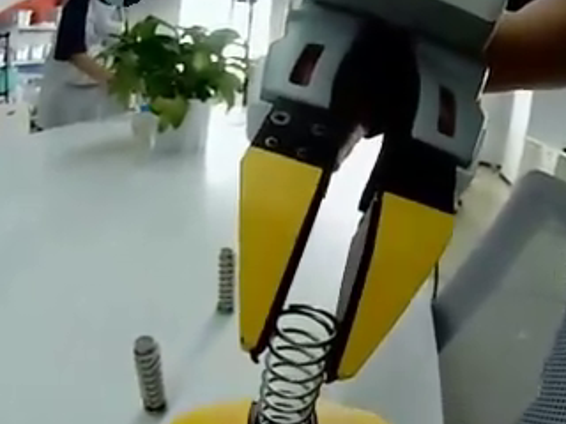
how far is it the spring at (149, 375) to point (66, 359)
9.8 centimetres

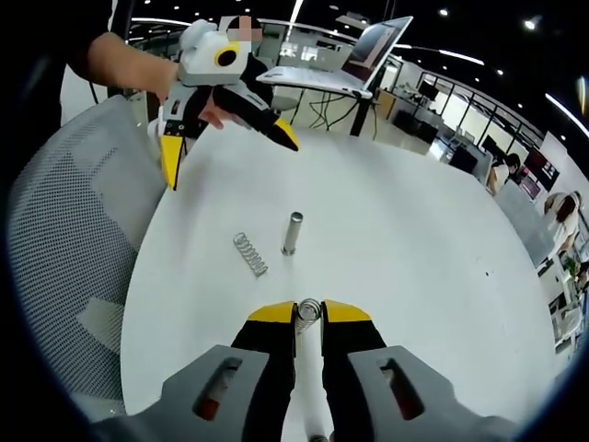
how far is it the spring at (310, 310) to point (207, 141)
39.8 centimetres

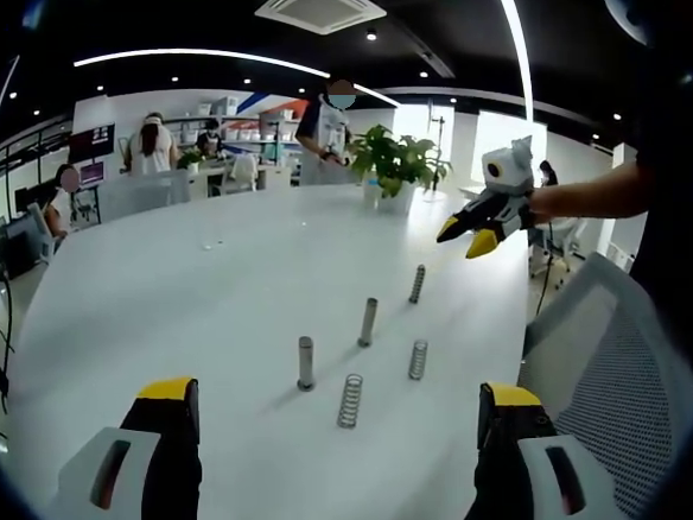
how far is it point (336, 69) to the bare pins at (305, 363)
563.3 centimetres

